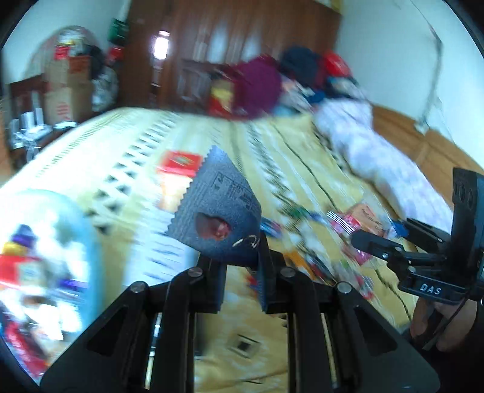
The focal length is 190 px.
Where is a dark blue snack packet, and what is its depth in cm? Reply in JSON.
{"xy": [220, 209], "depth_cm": 8.1}
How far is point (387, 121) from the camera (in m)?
0.98
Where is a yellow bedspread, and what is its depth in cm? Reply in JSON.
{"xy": [187, 142], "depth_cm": 76.0}
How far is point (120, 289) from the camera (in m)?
0.23
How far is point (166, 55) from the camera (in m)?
1.48
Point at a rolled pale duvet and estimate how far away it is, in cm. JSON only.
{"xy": [378, 157], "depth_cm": 71.5}
